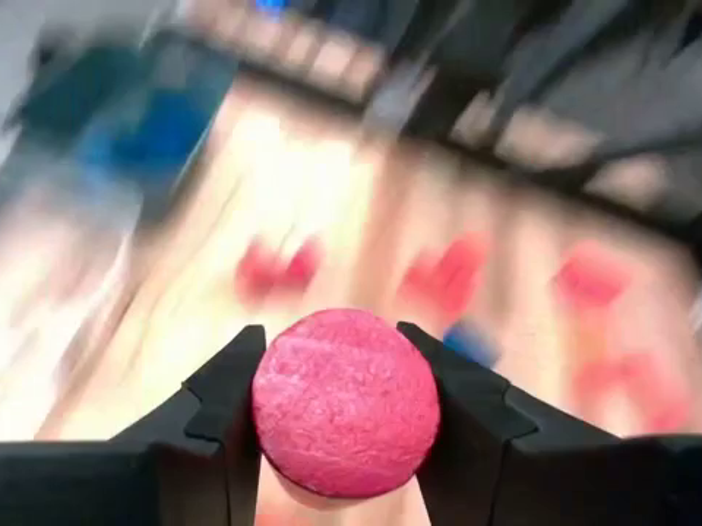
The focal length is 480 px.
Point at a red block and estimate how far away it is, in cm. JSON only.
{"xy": [345, 402], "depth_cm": 7.4}
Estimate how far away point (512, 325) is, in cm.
46.7
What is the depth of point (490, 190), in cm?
59.2
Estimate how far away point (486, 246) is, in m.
0.529
